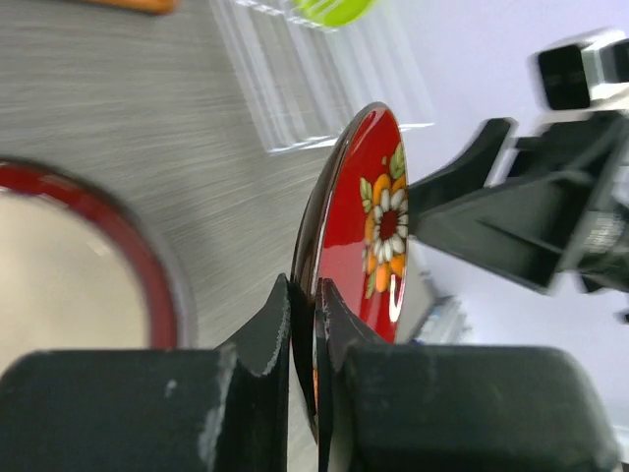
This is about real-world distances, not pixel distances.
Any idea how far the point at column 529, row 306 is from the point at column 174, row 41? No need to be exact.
28 inches.
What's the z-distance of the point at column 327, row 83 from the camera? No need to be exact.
24 inches.
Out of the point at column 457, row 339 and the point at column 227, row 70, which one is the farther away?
The point at column 457, row 339.
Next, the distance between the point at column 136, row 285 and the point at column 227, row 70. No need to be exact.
11 inches.
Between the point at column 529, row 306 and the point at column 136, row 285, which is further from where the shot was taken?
The point at column 529, row 306.
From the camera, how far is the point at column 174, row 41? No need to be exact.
16 inches.
